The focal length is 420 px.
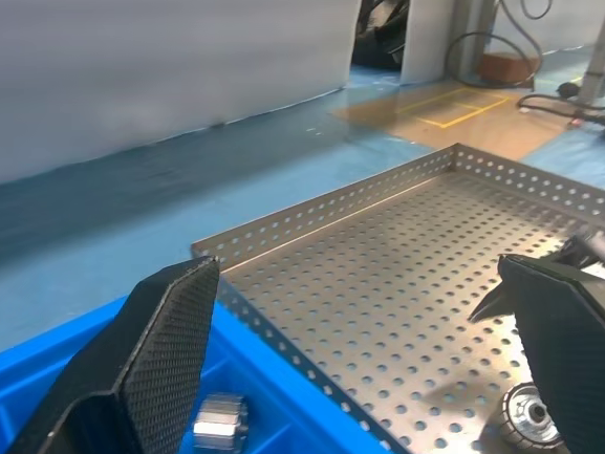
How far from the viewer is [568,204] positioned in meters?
0.452

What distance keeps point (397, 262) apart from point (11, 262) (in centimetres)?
35.9

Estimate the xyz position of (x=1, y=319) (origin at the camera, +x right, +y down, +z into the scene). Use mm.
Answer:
(-232, 72, 317)

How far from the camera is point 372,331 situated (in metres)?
0.303

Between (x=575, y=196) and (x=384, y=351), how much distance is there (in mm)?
323

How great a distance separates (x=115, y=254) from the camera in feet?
1.282

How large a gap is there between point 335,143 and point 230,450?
20.31 inches

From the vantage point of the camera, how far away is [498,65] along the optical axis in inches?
38.00

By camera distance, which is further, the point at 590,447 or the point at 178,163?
the point at 178,163

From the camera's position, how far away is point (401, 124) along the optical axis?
725mm

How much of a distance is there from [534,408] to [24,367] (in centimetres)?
28.6

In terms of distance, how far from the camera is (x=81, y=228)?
431 mm

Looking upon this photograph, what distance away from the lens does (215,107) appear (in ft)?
2.274

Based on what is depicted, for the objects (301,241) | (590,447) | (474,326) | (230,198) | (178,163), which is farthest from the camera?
(178,163)

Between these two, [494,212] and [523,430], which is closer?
[523,430]

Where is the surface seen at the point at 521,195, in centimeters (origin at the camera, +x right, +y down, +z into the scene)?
(27.0, -3.9, 49.0)

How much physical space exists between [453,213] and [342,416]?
0.328 metres

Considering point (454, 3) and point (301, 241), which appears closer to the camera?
point (301, 241)

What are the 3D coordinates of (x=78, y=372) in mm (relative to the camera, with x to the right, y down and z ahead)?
(-34, 22, 63)

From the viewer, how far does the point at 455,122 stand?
2.420ft

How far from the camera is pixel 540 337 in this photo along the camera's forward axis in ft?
0.270

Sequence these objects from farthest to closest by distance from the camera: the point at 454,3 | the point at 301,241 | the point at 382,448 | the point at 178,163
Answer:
the point at 454,3, the point at 178,163, the point at 301,241, the point at 382,448

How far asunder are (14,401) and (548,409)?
0.807 feet
